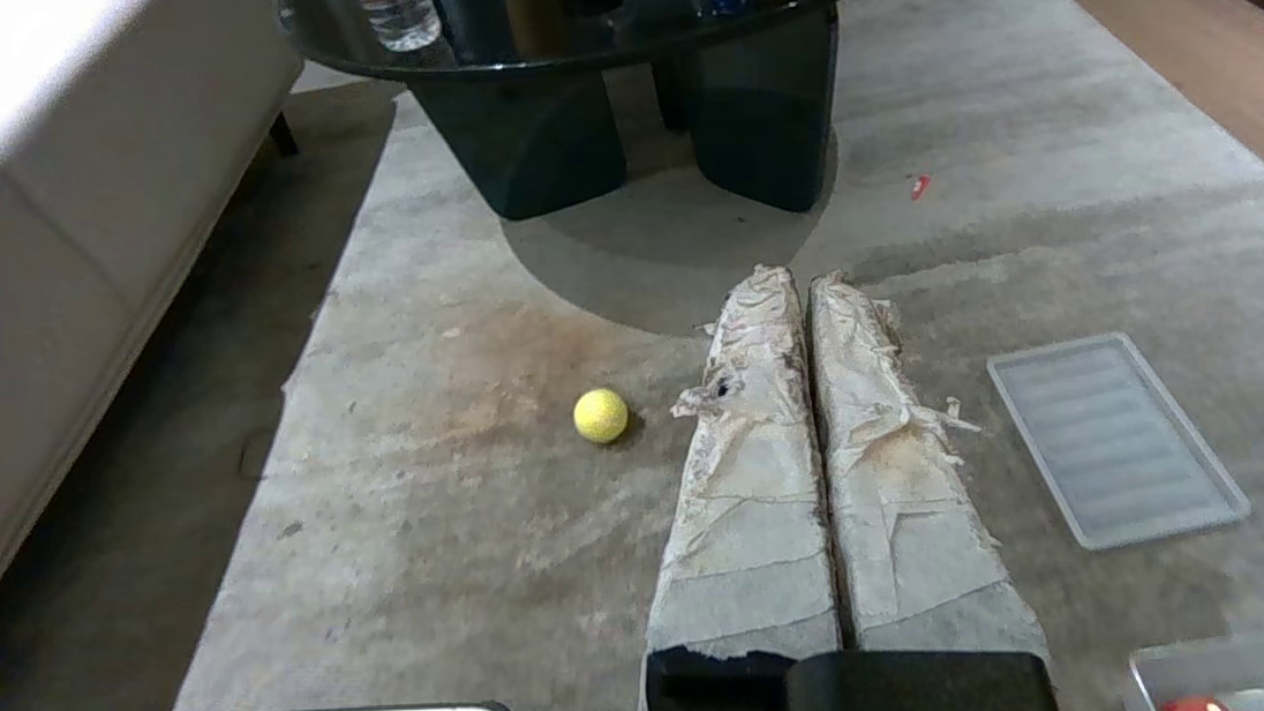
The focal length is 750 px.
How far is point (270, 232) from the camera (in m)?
1.401
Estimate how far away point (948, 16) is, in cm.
164.5
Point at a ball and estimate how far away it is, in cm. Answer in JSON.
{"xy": [602, 416], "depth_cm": 91.2}
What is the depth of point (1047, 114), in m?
1.329
